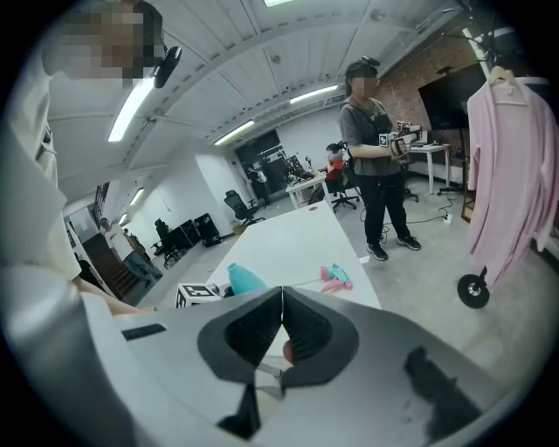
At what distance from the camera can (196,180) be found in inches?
117.11

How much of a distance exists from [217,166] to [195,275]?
3.022 meters

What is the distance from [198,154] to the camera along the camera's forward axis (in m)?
2.895

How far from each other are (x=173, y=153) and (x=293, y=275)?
4.353m

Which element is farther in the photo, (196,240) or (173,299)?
(196,240)

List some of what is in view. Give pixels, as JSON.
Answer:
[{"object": "person", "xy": [376, 156]}]

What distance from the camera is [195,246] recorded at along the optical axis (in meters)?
3.215

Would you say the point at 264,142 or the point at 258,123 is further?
the point at 264,142

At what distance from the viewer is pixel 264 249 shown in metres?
0.574

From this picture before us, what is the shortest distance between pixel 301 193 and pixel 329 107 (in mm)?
3341

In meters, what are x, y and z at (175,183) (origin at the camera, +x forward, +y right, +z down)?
(3.009, -2.992, -1.128)

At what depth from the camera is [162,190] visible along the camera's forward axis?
308.5 cm

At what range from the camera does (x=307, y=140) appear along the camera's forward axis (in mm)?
3854

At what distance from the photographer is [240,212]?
3.212 m

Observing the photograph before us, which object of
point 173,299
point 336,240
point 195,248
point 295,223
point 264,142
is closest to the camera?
point 336,240

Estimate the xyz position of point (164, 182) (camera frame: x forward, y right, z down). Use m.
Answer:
(3.005, -3.470, -1.209)

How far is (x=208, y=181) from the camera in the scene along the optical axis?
3.059 meters

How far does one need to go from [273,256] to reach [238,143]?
4975 mm
